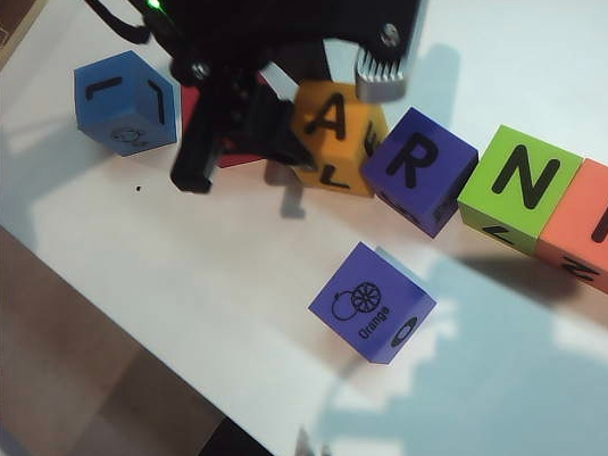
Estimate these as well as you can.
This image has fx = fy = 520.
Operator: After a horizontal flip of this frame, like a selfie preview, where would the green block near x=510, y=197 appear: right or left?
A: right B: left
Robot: B
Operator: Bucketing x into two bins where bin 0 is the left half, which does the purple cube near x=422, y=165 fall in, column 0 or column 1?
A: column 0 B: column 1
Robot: B
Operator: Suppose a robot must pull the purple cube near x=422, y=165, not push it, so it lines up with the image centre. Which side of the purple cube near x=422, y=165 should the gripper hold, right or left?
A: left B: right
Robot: A
